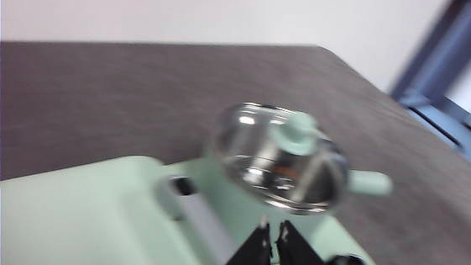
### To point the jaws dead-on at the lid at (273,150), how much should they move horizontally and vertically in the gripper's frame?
You'd move 0.003 metres left and 0.072 metres down.

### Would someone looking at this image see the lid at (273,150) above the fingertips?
Yes.

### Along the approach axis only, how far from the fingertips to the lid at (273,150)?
Roughly 0.256 metres ahead of the tips.

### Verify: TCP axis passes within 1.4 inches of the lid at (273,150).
No

